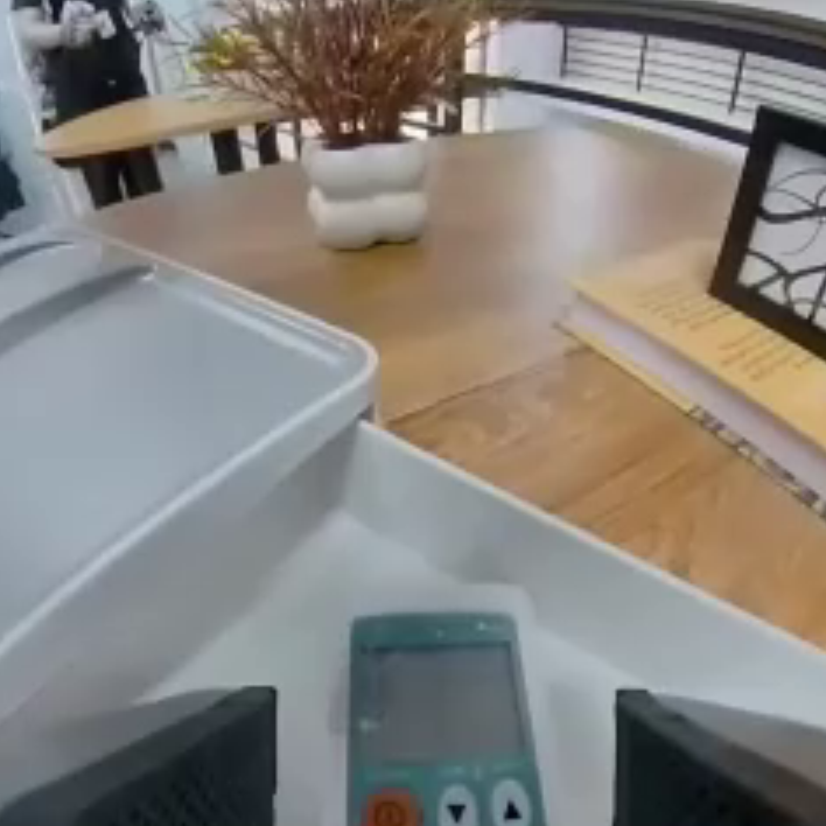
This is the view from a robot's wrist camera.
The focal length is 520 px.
the white container at column 362, row 197 - width: 8.8cm
depth to the white container at column 362, row 197: 37.4cm
